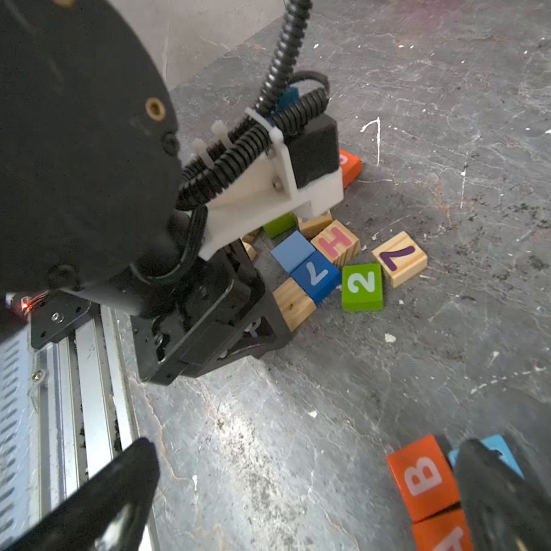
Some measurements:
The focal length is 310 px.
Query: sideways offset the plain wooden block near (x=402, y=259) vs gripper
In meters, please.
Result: The left/right gap between the gripper fingers and the plain wooden block near (x=402, y=259) measures 0.065 meters right.
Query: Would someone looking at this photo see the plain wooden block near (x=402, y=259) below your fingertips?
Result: No.
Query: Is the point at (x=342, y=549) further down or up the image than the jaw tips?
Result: The point at (x=342, y=549) is further down in the image.
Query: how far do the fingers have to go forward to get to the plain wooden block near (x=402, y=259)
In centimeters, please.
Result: The approach-axis offset between the TCP and the plain wooden block near (x=402, y=259) is 14.6 centimeters.
